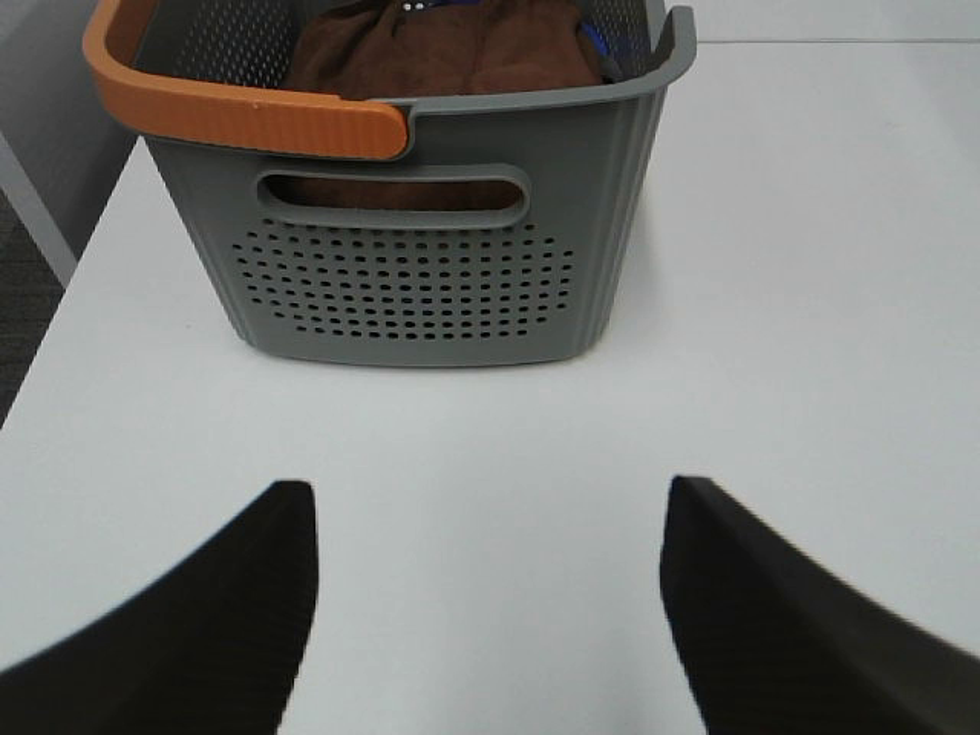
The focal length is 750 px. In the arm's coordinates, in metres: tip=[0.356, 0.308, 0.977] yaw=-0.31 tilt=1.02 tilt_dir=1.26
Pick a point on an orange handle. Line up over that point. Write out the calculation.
Orange handle: pixel (280, 121)
Going straight down, the gripper lands: below the picture
Error right in the picture ≈ -0.079 m
Error up in the picture ≈ 0.201 m
Picture right, in the arm's axes = (cos(yaw), sin(yaw)) = (cos(-0.31), sin(-0.31)) = (0.952, -0.305)
Picture up, in the arm's axes = (-sin(yaw), cos(yaw)) = (0.305, 0.952)
Move = error right × picture right + error up × picture up = -0.079 × (0.952, -0.305) + 0.201 × (0.305, 0.952) = (-0.014, 0.215) m
New position = tip + move = (0.356, 0.308) + (-0.014, 0.215) = (0.342, 0.523) m
Distance to move = √((-0.014)² + 0.215²) = 0.215 m
Lined up before the move (within 0.02 m)? 0.215 ≥ 0.02, so no
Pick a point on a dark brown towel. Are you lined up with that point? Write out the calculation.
Dark brown towel: pixel (365, 49)
Going straight down, the gripper lands: below the picture
Error right in the picture ≈ -0.072 m
Error up in the picture ≈ 0.388 m
Picture right, in the arm's axes = (cos(yaw), sin(yaw)) = (cos(-0.31), sin(-0.31)) = (0.952, -0.305)
Picture up, in the arm's axes = (-sin(yaw), cos(yaw)) = (0.305, 0.952)
Move = error right × picture right + error up × picture up = -0.072 × (0.952, -0.305) + 0.388 × (0.305, 0.952) = (0.050, 0.391) m
New position = tip + move = (0.356, 0.308) + (0.050, 0.391) = (0.406, 0.699) m
Distance to move = √(0.050² + 0.391²) = 0.394 m
Lined up (within 0.02 m)? 0.394 ≥ 0.02, so no
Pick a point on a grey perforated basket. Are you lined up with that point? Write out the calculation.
Grey perforated basket: pixel (365, 287)
Going straight down, the gripper lands: below the picture
Error right in the picture ≈ -0.058 m
Error up in the picture ≈ 0.206 m
Picture right, in the arm's axes = (cos(yaw), sin(yaw)) = (cos(-0.31), sin(-0.31)) = (0.952, -0.305)
Picture up, in the arm's axes = (-sin(yaw), cos(yaw)) = (0.305, 0.952)
Move = error right × picture right + error up × picture up = -0.058 × (0.952, -0.305) + 0.206 × (0.305, 0.952) = (0.008, 0.214) m
New position = tip + move = (0.356, 0.308) + (0.008, 0.214) = (0.364, 0.522) m
Distance to move = √(0.008² + 0.214²) = 0.214 m
Lined up (within 0.02 m)? 0.214 ≥ 0.02, so no
